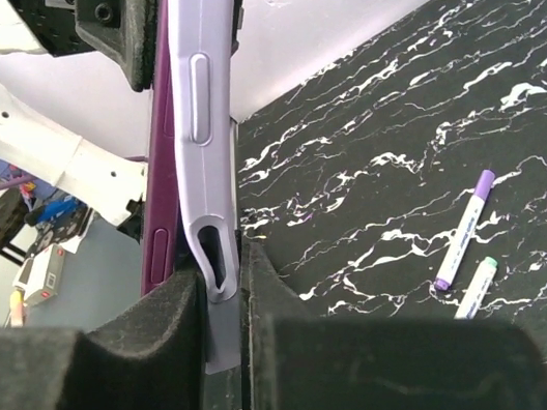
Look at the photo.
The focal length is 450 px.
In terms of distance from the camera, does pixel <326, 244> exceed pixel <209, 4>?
Yes.

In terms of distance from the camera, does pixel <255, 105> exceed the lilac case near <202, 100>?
Yes.

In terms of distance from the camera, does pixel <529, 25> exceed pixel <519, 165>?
Yes.

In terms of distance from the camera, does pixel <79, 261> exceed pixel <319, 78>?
Yes.

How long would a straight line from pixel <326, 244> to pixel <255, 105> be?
34.9 cm.

